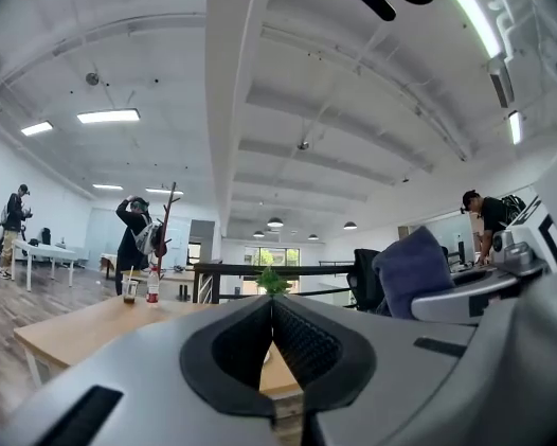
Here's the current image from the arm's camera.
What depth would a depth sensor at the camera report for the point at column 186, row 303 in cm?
84
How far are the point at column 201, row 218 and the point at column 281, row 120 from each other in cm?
399
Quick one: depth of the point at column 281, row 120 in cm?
287
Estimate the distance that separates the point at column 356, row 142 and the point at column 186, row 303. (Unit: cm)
428
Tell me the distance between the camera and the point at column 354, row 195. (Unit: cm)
587
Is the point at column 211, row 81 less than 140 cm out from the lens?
yes
